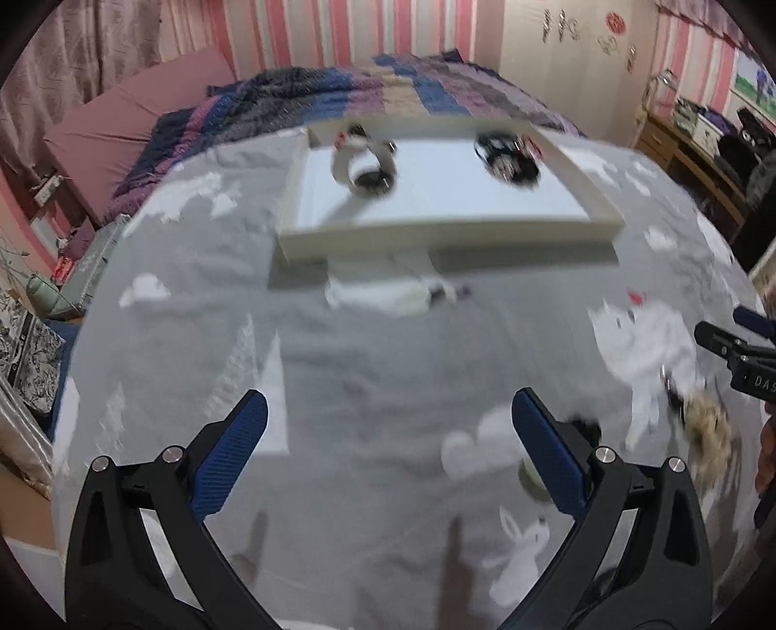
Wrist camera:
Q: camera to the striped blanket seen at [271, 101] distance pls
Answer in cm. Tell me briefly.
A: 117.0 cm or so.
